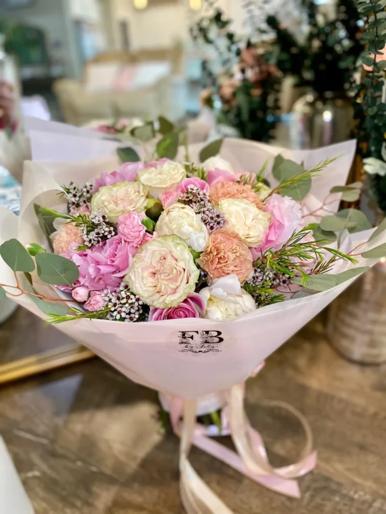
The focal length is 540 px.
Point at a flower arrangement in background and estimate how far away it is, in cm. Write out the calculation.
Location: (238, 79)
Opposite edges: (210, 16), (266, 141)
Apparent size = √((266 - 210)² + (141 - 16)²) = 137 px
True size ≈ 31.0 cm
Distance = focal length · true size / apparent size = 540 · 31.0 / 137 = 122.2 cm
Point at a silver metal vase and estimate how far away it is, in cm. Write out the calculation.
Location: (320, 119)
Opposite edges: (289, 136), (350, 104)
Apparent size = √((350 - 289)² + (136 - 104)²) = 69 px
True size ≈ 15.4 cm
Distance = focal length · true size / apparent size = 540 · 15.4 / 69 = 120.5 cm
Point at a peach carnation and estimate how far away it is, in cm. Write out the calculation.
Location: (226, 256)
Opposite edges: (206, 245), (251, 271)
Apparent size = √((251 - 206)² + (271 - 245)²) = 52 px
True size ≈ 6.5 cm
Distance = focal length · true size / apparent size = 540 · 6.5 / 52 = 67.5 cm
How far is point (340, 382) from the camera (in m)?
0.975
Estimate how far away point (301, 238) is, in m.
0.719
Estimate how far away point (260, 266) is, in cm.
71.0
